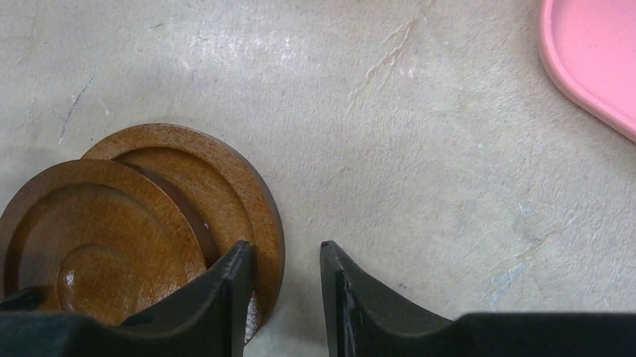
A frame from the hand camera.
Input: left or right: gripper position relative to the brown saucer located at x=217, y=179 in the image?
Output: right
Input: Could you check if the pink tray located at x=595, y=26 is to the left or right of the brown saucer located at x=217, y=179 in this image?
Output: right
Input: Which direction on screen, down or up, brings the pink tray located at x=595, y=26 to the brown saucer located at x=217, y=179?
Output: down
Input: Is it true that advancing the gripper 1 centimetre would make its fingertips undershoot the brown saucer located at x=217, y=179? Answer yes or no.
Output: Yes.
